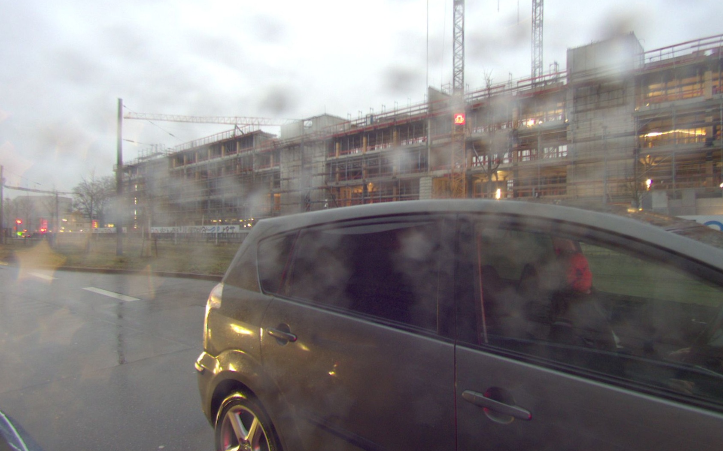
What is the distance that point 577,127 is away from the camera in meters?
42.0

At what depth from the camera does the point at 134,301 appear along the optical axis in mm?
8935

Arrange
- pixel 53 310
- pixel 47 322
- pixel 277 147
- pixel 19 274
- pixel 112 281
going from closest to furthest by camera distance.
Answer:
pixel 47 322, pixel 53 310, pixel 112 281, pixel 19 274, pixel 277 147

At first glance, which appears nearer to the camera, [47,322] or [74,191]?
[47,322]

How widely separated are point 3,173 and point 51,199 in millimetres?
25344

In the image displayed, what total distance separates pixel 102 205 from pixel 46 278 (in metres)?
19.1

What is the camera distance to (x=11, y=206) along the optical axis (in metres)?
50.2

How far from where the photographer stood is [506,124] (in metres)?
10.1

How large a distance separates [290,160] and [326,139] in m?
9.65

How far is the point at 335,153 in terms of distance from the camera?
67.5 metres

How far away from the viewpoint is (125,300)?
8967 mm

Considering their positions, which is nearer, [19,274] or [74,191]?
[19,274]

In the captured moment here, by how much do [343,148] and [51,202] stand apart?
135 feet

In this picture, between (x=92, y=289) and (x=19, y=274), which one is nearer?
(x=92, y=289)

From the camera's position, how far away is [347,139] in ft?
206

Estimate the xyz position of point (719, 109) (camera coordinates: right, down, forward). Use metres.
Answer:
(30.35, -9.55, 36.51)

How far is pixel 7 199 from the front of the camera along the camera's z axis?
164 feet

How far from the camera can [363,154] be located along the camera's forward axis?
60.6 meters

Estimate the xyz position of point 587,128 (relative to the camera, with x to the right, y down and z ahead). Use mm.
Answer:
(21819, -9093, 41423)

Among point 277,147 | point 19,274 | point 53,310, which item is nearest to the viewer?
point 53,310

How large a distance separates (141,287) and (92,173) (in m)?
24.0

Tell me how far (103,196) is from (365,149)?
36.3 meters

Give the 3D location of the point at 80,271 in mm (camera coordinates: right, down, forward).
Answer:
(-9826, 1555, 14884)
